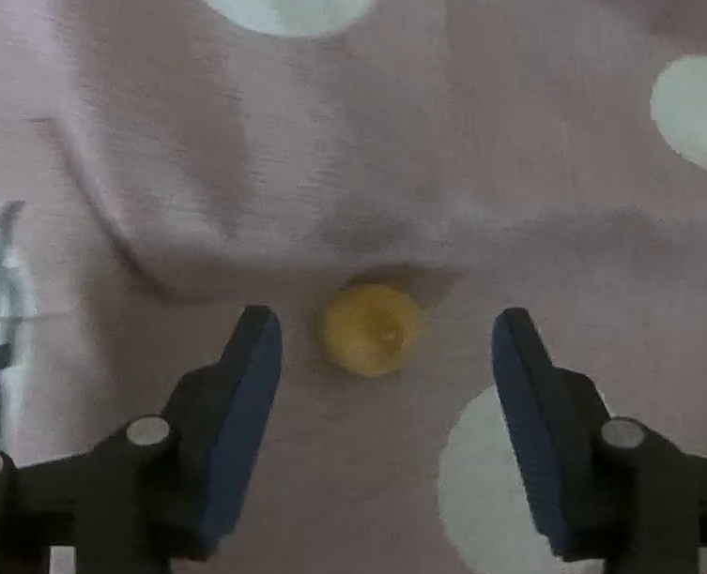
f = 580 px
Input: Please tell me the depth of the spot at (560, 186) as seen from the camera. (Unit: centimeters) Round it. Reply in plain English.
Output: The distance between the lens and the spot at (560, 186) is 16 cm.
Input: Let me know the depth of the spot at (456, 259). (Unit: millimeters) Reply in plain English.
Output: The range from the camera to the spot at (456, 259) is 163 mm.
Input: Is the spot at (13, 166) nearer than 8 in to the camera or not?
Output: yes
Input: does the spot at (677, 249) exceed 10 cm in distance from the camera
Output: yes
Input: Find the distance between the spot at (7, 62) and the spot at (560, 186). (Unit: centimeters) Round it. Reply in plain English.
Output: Straight-line distance, the spot at (7, 62) to the spot at (560, 186): 16 cm.
